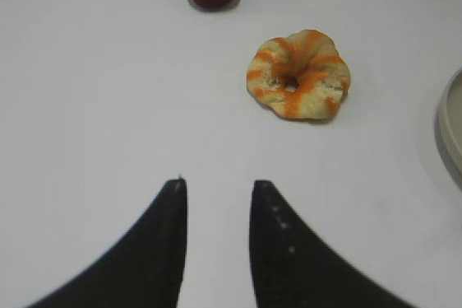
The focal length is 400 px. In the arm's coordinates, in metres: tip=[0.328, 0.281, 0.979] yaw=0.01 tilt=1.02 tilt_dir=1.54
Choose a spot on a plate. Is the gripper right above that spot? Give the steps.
Plate: at (458, 125)
Where the gripper would land: below the picture
Gap right in the picture ~ 0.240 m
Gap up in the picture ~ 0.171 m
Picture right, in the arm's axes = (cos(yaw), sin(yaw)) = (cos(0.01), sin(0.01)) = (1.000, 0.010)
Picture up, in the arm's axes = (-sin(yaw), cos(yaw)) = (-0.010, 1.000)
Move = gap right * picture right + gap up * picture up = 0.240 * (1.000, 0.010) + 0.171 * (-0.010, 1.000) = (0.238, 0.173) m
New position = tip + move = (0.328, 0.281) + (0.238, 0.173) = (0.566, 0.454) m
Distance to move = sqrt(0.238**2 + 0.173**2) = 0.294 m
Lined up (within 0.02 m)? 0.294 >= 0.02, so no
